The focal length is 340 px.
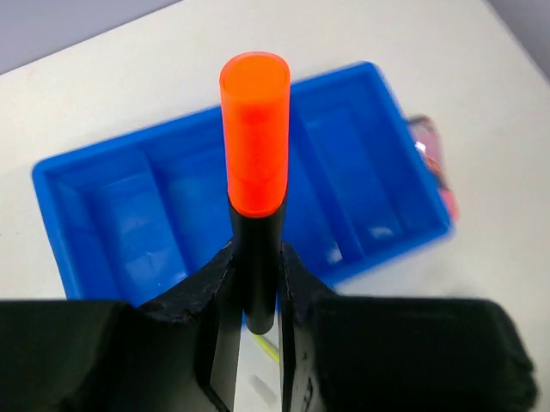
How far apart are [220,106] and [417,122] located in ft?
0.746

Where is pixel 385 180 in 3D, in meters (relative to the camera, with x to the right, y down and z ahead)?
(0.130, -0.034, 0.398)

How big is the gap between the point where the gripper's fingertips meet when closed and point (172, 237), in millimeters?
240

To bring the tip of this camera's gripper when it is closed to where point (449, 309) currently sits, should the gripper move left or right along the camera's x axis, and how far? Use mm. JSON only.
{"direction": "right", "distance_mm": 24}

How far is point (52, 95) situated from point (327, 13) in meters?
0.365

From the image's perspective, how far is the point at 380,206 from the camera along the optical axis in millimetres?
407

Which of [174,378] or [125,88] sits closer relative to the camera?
[174,378]

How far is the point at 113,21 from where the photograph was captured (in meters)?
0.410

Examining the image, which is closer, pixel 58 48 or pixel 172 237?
pixel 172 237

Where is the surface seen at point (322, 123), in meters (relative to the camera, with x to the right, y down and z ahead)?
(0.059, -0.107, 0.419)

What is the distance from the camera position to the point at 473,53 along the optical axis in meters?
0.478

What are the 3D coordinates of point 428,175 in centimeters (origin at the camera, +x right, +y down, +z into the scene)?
(15.3, -3.3, 33.5)

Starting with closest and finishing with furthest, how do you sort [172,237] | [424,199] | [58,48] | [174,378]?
[174,378] → [424,199] → [172,237] → [58,48]

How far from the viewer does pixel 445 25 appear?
0.483m

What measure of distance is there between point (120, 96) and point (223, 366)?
39.6 centimetres

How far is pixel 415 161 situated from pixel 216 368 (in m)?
0.316

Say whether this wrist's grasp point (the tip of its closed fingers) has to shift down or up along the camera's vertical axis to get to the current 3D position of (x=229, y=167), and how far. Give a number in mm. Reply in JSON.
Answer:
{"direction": "up", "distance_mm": 27}

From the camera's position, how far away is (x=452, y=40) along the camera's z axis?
478mm

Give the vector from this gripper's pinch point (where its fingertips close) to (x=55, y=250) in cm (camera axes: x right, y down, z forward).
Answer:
(-17.6, 1.7, 12.7)

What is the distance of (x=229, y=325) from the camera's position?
9.3 cm

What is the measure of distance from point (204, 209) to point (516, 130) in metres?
0.434

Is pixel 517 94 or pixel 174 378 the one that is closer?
pixel 174 378

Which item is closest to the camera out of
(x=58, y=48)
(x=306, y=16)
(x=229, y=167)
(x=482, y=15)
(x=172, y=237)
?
(x=229, y=167)

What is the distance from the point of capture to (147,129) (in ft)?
1.005

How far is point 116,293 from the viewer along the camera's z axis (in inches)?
13.49

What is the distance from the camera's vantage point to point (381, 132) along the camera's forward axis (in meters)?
0.370

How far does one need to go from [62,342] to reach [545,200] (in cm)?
56.0
